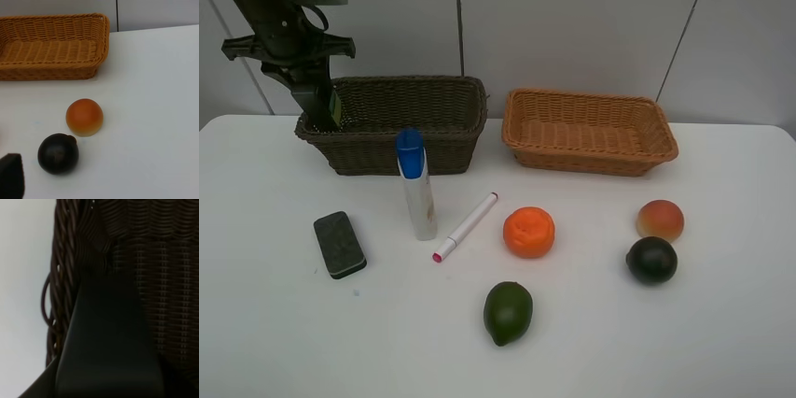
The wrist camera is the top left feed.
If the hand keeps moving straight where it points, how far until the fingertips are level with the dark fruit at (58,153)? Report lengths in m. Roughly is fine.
Something like 0.21 m.
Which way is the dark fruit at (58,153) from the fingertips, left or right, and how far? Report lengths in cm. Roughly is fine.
From here, 7 cm to the left.
